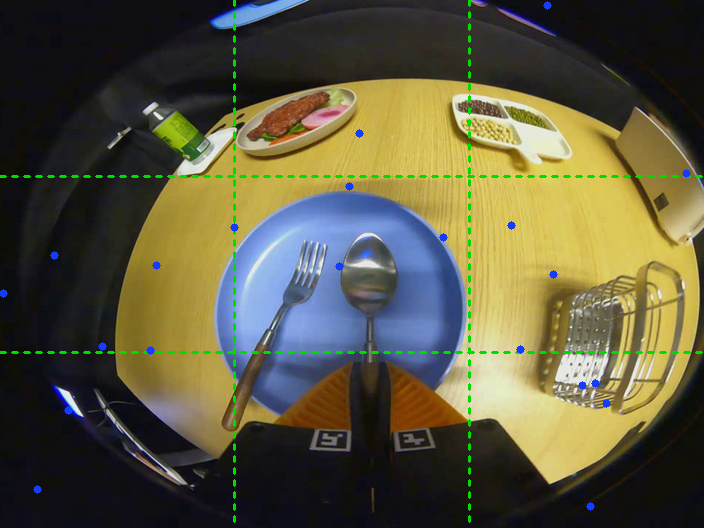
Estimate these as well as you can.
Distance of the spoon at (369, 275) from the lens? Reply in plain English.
6.8 in from the camera.
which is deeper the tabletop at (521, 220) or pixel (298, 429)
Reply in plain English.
It's the tabletop at (521, 220).
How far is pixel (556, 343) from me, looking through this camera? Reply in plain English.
Approximately 4.8 in.
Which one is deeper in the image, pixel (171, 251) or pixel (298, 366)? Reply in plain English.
Pixel (171, 251), by depth.
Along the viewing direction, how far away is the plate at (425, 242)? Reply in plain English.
Around 7.0 in.
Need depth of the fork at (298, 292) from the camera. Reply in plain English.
The camera is 7.8 in from the fork at (298, 292).
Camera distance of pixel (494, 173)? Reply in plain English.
8.0 in.
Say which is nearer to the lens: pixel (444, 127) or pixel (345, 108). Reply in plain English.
Going with pixel (444, 127).
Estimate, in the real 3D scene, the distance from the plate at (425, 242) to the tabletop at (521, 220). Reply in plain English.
Straight line: 3.9 in.
